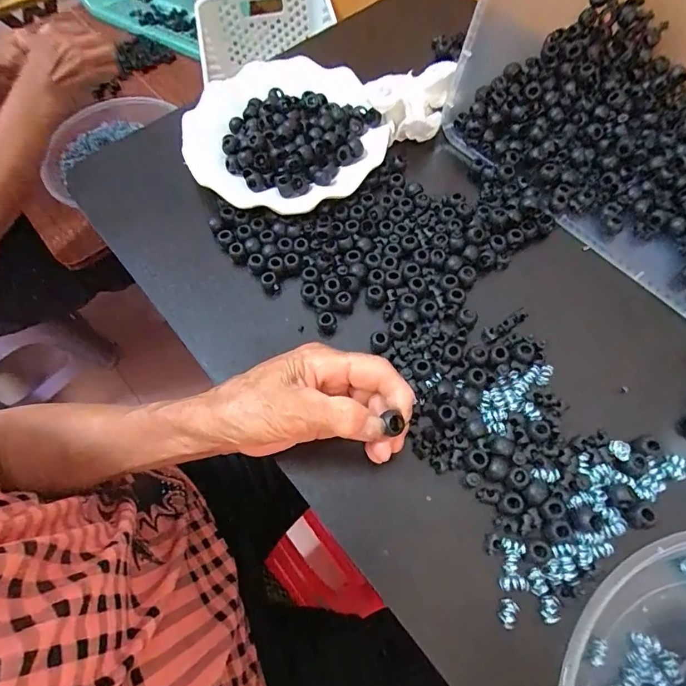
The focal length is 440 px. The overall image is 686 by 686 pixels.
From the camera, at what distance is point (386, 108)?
1.281ft

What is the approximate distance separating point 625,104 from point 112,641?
0.539m

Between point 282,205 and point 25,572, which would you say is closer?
point 25,572

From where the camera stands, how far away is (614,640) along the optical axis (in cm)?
25.4

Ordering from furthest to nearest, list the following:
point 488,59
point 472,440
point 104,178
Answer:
point 104,178, point 488,59, point 472,440

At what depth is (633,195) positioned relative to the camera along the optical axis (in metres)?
0.372

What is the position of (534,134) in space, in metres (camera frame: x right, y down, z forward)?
(0.165, -0.179, 0.382)

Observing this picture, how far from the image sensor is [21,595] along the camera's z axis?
20.8 centimetres

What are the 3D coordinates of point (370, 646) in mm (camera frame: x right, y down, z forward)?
(28, 312, 455)

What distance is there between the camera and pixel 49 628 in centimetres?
19.7

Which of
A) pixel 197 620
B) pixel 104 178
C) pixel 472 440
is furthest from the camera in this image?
pixel 104 178

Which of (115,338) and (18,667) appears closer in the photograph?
(18,667)

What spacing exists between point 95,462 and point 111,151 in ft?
1.026

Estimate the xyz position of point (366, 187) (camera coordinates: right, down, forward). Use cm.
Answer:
(2.0, -13.4, 38.3)

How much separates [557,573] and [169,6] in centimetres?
115.9

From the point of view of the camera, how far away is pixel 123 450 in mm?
311

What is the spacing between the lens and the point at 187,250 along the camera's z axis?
485mm

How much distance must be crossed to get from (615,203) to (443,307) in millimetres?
177

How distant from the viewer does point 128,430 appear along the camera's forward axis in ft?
1.003

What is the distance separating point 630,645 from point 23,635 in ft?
1.013

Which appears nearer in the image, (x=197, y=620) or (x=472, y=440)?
(x=472, y=440)

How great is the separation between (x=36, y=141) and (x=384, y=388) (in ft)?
1.953

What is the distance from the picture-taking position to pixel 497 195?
1.251 ft
